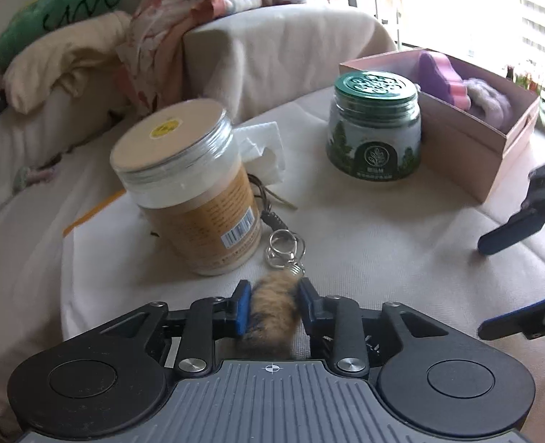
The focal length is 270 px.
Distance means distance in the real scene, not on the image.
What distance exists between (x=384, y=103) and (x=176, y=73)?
1.572ft

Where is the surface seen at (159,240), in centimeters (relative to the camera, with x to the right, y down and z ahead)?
(-11.0, 1.8, 24.9)

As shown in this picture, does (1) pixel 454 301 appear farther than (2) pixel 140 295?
No

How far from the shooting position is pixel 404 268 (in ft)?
0.617

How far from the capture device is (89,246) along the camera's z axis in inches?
10.23

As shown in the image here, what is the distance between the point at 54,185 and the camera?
531mm

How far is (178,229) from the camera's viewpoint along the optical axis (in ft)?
0.582

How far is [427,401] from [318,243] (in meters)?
0.178

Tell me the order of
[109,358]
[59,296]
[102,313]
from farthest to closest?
[59,296]
[102,313]
[109,358]

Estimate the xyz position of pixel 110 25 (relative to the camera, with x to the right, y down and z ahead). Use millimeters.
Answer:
(-494, -598, 545)

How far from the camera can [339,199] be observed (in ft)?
0.806

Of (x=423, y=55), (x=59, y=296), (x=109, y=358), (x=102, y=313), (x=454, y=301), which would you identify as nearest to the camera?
(x=109, y=358)

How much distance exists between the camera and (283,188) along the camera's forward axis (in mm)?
267

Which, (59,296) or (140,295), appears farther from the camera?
(59,296)

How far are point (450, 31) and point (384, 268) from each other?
2414 mm

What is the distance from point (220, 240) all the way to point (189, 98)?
0.492m

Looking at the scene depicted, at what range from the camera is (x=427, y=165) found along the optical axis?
9.93 inches

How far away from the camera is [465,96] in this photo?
0.853 ft

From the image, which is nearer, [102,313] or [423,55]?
[102,313]

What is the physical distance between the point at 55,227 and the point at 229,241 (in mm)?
455

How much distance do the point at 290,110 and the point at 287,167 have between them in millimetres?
139

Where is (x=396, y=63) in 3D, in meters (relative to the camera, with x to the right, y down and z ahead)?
(0.178, -0.228, 0.311)

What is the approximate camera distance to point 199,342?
0.070 m
